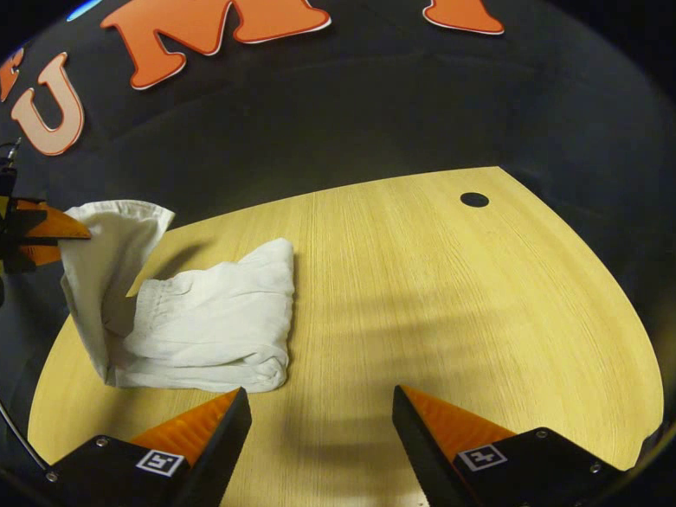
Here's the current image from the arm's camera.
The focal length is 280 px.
Which of these is closer to the viewer: the surface at (234, 195) or the surface at (335, 234)?
Answer:
surface at (335, 234)
What distance is the surface at (228, 180) from the camera at (centimeters)? Roughly is fine. Digits only.
Answer:
33
More than 3 centimeters between the camera and the surface at (187, 446)? (Y/N)
Answer:
Y.
Out of the surface at (526, 142) and the surface at (542, 303), which is closer in?
Answer:
surface at (542, 303)
How far is it from the surface at (335, 234) over to the surface at (187, 446) (centimeters)? Roughly is fine. Digits only.
Answer:
25
Camera-to-surface at (306, 375) range (centimeters)? Roughly is fine. Digits only.
Answer:
18
